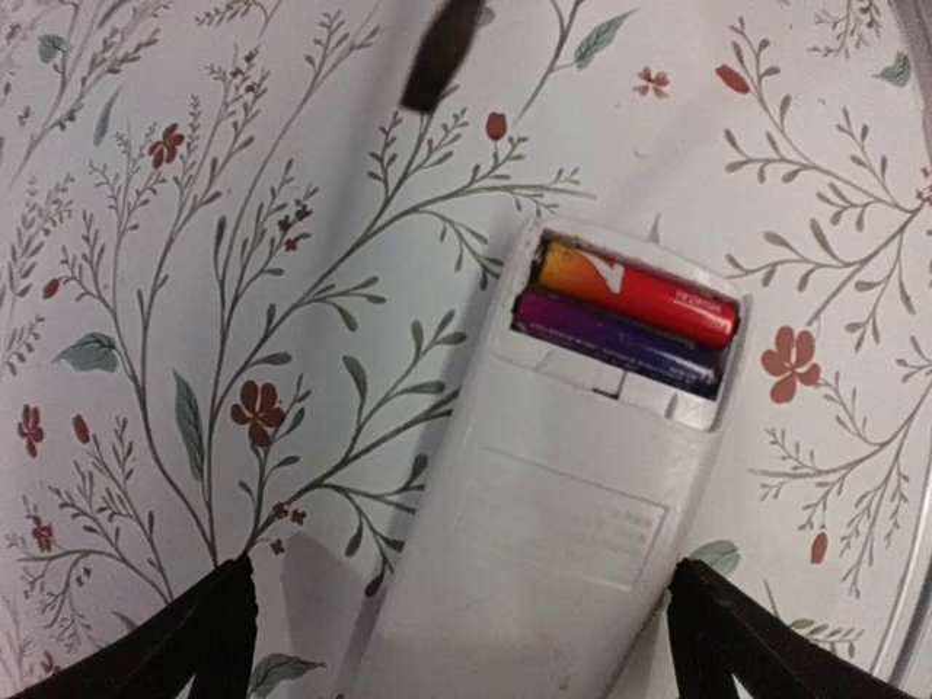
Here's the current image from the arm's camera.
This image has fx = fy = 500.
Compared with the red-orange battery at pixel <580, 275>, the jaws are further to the left in the image.
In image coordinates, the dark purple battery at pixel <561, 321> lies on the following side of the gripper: right.
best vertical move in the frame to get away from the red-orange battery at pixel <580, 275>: down
